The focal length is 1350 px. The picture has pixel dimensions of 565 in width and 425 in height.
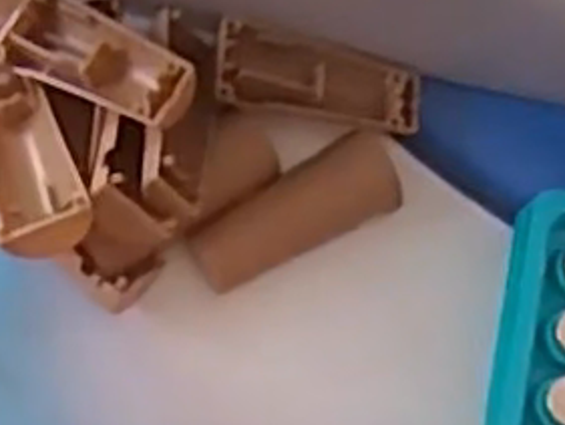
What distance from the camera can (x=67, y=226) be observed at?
28.4cm

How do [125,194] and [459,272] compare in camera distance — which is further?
[459,272]

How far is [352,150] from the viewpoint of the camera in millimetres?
321

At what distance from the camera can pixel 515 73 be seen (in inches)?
13.37

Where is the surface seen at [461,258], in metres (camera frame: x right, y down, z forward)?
(0.042, 0.011, 0.324)

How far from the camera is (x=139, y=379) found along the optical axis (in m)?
0.308

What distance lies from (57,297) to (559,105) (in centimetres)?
13.3

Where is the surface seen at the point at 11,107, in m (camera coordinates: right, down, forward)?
(-0.063, -0.024, 0.311)

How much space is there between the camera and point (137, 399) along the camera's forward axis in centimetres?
30.7

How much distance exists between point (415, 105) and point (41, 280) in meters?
0.098

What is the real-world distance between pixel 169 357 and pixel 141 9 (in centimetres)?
8.2

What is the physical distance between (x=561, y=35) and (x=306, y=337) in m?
0.097

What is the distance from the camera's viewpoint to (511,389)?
11.88 inches

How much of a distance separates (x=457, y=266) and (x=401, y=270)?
0.013m

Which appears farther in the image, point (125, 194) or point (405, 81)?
point (405, 81)

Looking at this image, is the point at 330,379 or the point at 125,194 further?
the point at 330,379

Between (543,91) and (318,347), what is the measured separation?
0.281 feet

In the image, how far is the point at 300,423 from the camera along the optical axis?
314 mm

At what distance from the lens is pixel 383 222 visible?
0.323m

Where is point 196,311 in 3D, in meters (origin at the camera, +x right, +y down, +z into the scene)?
(-0.020, 0.023, 0.314)

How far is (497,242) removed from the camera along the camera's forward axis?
324 mm
